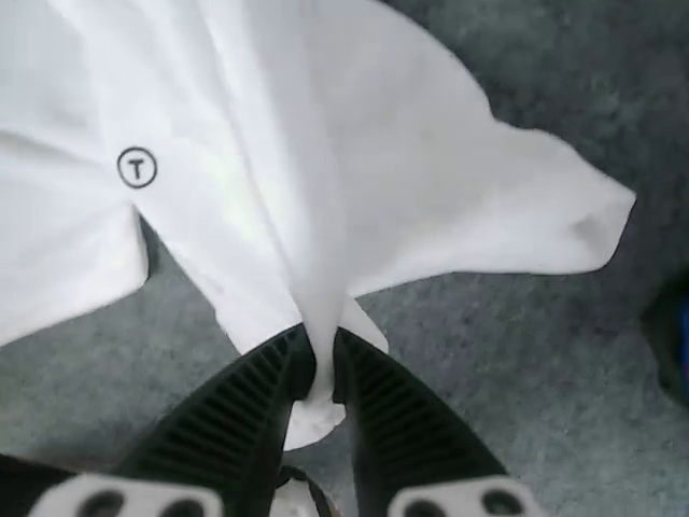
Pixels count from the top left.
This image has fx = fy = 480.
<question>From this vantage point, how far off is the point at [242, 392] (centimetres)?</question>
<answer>Maybe 10.2 centimetres.</answer>
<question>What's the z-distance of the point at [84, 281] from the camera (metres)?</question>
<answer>Close to 0.208 metres.</answer>
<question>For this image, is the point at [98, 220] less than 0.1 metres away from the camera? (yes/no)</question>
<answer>No</answer>
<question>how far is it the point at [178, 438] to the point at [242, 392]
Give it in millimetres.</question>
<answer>Just about 17 millimetres.</answer>
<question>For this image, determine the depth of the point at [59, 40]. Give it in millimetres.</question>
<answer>Roughly 165 millimetres from the viewpoint.</answer>
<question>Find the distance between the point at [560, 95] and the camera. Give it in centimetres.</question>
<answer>Depth: 16.8 centimetres.</answer>
